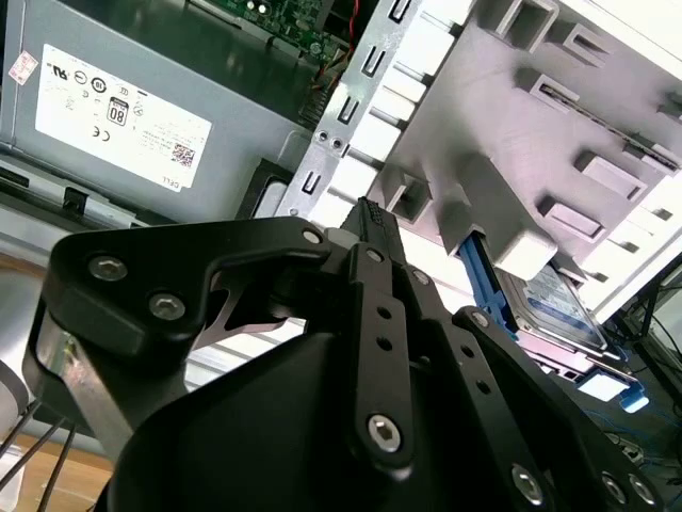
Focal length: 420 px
[INFO] range to the disk at pixel (554,300): 12.2 inches
[INFO] the point at (65,229) distance from lens: 8.4 inches
[INFO] distance camera to the point at (440,465): 2.8 inches
[INFO] measured distance the disk at pixel (554,300) to the point at (211,89): 10.7 inches
[INFO] the point at (322,18) distance to camera: 6.8 inches
[INFO] spatial distance the point at (77,50) to the point at (65,229): 3.4 inches
[INFO] nearest pick (the point at (474,309), the point at (77,50)): the point at (474,309)
